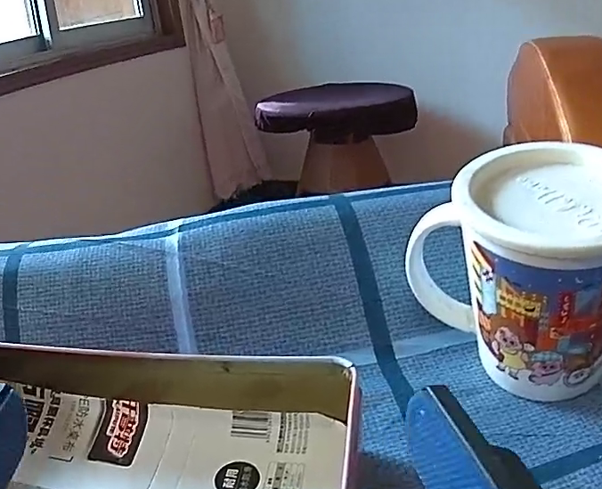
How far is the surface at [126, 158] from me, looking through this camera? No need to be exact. 1.91 meters
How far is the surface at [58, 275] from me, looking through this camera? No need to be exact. 0.30 meters
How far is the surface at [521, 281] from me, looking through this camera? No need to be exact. 0.21 meters
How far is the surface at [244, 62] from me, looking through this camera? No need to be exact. 2.45 meters
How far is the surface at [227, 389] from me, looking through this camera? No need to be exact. 0.23 meters
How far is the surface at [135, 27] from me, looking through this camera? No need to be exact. 1.99 meters
